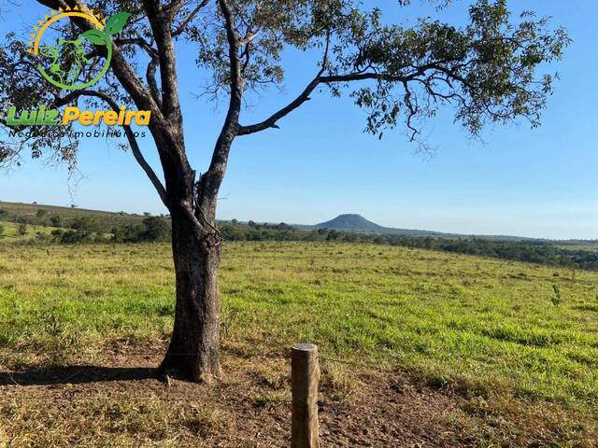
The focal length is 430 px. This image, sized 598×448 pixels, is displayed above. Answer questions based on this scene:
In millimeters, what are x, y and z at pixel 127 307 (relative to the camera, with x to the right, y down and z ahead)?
(-4124, 2011, 10234)

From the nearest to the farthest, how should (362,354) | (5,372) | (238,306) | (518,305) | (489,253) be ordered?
(5,372) < (362,354) < (238,306) < (518,305) < (489,253)

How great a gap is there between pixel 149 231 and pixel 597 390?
4914cm

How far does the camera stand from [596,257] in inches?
2781

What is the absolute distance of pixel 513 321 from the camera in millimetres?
11672

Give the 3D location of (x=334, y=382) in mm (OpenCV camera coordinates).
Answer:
(467, 2109, 5668)

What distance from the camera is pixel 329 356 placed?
7.45m

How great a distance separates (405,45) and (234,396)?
5461 millimetres

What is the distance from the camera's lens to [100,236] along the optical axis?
47469 mm

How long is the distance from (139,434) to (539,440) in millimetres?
4192

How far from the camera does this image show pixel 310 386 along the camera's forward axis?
3361 mm

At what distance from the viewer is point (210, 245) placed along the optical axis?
18.2ft

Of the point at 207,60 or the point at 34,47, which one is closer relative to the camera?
the point at 34,47

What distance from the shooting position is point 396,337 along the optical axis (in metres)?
8.92

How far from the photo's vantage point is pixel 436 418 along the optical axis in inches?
197

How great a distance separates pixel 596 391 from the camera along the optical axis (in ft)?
20.5

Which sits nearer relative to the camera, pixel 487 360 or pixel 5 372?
pixel 5 372

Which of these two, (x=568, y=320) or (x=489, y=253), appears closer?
(x=568, y=320)

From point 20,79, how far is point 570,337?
12.3 m

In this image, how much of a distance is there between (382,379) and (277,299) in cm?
695

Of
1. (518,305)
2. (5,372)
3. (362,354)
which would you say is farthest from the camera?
(518,305)

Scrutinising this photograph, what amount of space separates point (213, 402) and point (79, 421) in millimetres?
1409

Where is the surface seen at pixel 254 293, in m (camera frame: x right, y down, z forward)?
(-1.43, 2.24, 13.69)
